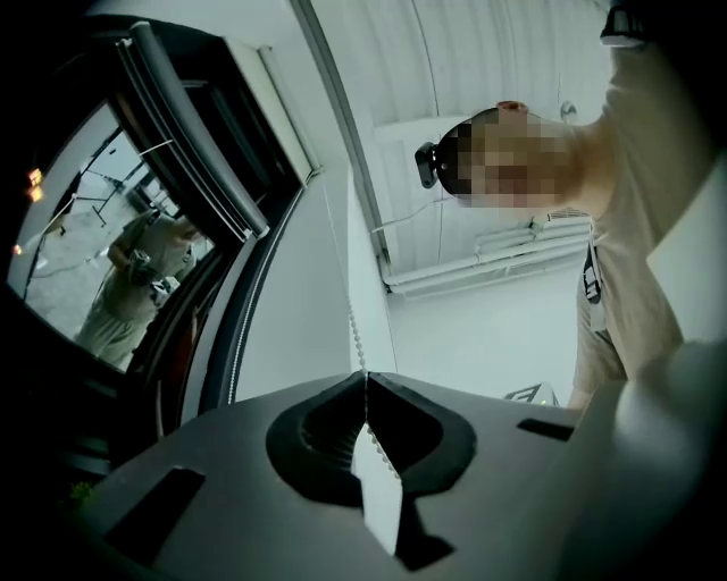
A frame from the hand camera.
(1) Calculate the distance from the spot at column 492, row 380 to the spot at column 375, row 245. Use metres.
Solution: 1.9
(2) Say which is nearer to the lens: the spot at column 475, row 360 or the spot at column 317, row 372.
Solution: spot at column 317, row 372
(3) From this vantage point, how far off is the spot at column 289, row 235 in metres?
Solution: 0.5
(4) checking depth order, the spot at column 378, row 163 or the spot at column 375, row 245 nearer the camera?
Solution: spot at column 378, row 163
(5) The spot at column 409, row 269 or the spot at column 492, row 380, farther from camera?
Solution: spot at column 409, row 269
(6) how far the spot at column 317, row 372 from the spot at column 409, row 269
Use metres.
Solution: 2.1
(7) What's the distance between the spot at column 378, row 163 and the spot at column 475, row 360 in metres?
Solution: 1.9
